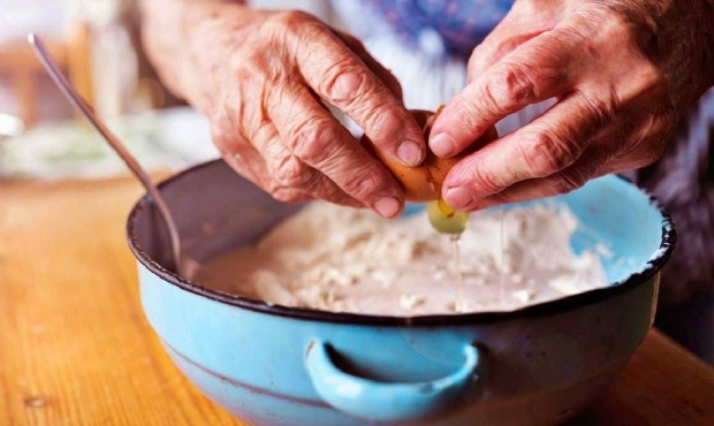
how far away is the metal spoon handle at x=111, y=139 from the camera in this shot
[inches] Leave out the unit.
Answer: 23.5
